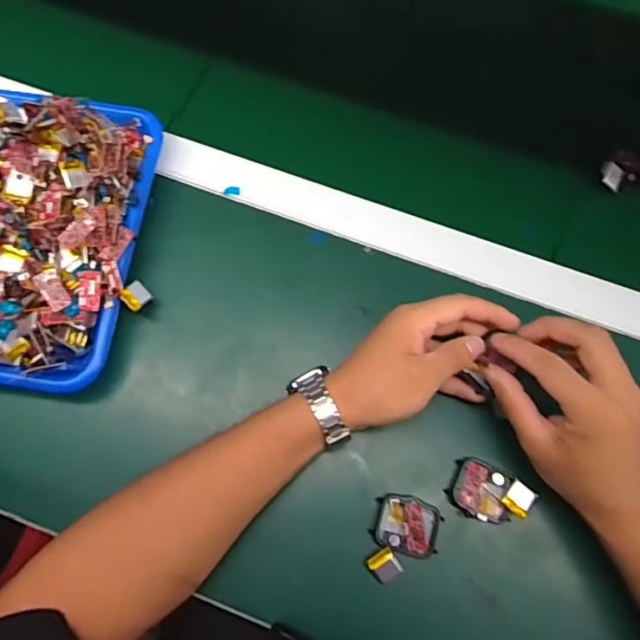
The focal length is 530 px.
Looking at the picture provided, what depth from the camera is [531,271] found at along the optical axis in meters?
0.446

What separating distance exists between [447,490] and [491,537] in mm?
43

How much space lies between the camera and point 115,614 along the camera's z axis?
1.033 ft

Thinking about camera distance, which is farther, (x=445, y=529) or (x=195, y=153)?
(x=195, y=153)

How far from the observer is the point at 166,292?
1.432 ft

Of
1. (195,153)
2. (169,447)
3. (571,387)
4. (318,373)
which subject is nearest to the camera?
(571,387)

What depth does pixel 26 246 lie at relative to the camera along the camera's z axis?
0.407 metres

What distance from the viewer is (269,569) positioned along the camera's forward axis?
1.263 ft

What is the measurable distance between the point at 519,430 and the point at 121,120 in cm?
40.1

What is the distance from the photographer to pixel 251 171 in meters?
0.473

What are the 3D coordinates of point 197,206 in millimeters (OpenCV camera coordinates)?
(-105, -97, 455)

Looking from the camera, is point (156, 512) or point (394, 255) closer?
point (156, 512)

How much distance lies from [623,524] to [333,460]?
0.194 metres

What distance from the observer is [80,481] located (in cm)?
40.4

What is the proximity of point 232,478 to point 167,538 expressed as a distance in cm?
5.3

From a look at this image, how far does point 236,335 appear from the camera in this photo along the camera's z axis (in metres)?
0.428

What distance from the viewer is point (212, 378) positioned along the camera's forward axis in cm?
41.9

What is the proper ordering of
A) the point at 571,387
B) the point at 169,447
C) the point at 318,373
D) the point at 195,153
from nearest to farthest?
the point at 571,387
the point at 318,373
the point at 169,447
the point at 195,153

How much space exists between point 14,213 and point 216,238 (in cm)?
15.1

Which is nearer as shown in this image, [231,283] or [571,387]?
[571,387]

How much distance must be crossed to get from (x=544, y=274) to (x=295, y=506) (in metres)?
0.275

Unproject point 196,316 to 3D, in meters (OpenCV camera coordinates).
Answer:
(-0.101, -0.003, 0.433)

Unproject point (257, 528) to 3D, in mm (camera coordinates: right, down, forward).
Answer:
(-46, 153, 389)
